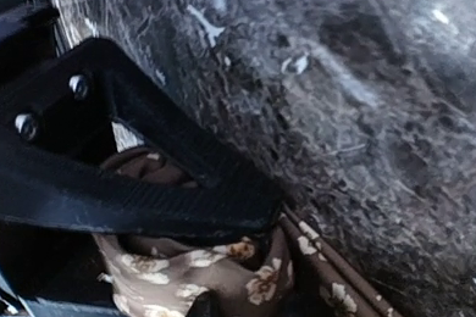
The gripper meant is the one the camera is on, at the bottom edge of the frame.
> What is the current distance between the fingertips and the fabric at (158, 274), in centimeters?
~2.4 cm
